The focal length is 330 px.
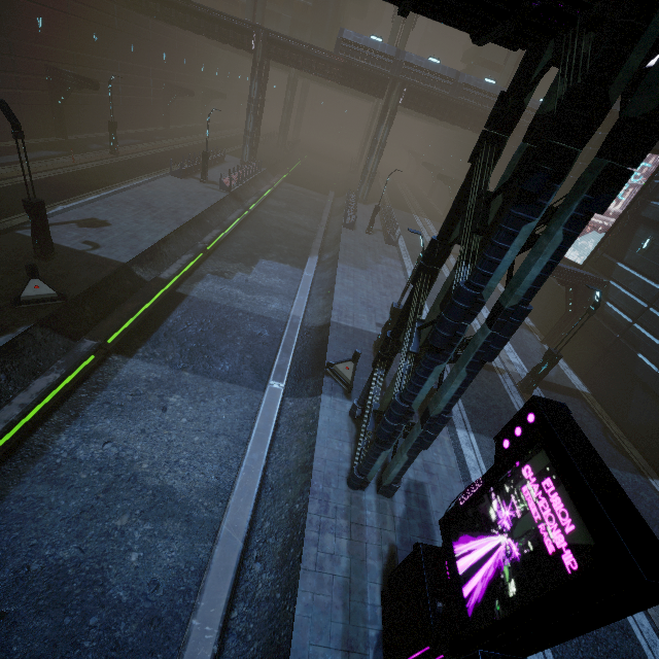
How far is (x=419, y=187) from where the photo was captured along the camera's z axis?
63.0 meters

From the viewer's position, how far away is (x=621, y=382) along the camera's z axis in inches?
650

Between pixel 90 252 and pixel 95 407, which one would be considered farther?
pixel 90 252

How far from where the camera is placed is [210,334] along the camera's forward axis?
14742 mm

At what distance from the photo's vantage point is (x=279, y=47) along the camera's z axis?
31375 mm

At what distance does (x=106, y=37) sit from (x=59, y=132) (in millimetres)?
10717

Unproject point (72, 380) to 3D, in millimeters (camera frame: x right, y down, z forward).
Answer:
(-8388, 1664, 10758)

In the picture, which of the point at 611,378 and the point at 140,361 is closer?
the point at 140,361

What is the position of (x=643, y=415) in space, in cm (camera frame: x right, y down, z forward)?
(1441, 395, 1515)

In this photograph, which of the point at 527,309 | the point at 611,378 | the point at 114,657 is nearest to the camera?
the point at 527,309

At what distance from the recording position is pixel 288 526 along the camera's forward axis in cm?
873

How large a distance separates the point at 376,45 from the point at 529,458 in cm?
3775

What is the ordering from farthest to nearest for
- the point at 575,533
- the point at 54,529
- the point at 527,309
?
the point at 54,529 → the point at 527,309 → the point at 575,533

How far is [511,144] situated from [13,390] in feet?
141

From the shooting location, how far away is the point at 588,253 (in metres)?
20.4

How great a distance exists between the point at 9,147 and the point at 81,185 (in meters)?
7.23

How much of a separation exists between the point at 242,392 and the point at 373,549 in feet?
22.6

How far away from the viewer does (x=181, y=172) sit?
27.2m

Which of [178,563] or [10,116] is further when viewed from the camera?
[10,116]

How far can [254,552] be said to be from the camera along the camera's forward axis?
27.6 ft

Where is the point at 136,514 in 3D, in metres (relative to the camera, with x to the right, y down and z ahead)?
(-4.95, 4.74, 8.45)

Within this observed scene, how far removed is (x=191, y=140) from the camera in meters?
40.1

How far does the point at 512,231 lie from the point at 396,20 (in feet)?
152
